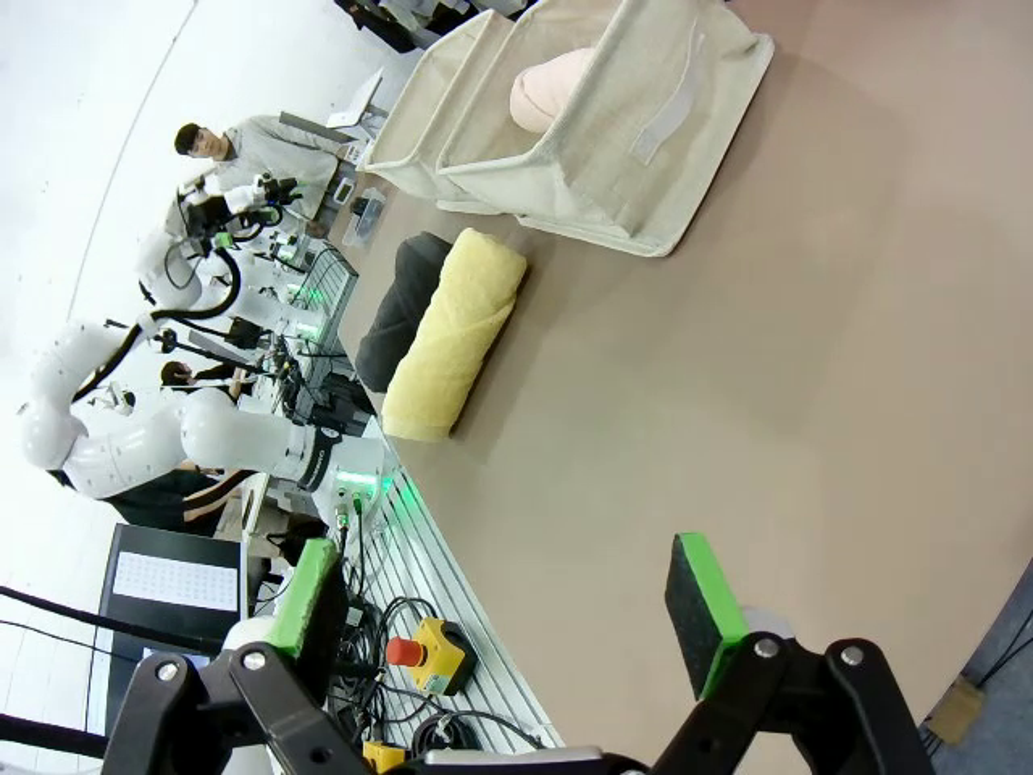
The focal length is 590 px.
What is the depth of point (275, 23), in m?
3.79
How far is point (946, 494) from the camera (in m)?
0.21
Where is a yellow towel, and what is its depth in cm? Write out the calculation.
Location: (472, 305)
Edges: (409, 438), (498, 241)
Apparent size = √((498 - 409)² + (438 - 241)²) = 216 px
True size ≈ 21.5 cm
Depth = focal length × true size / apparent size = 590 × 21.5 / 216 = 58.7 cm
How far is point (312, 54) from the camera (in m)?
4.03
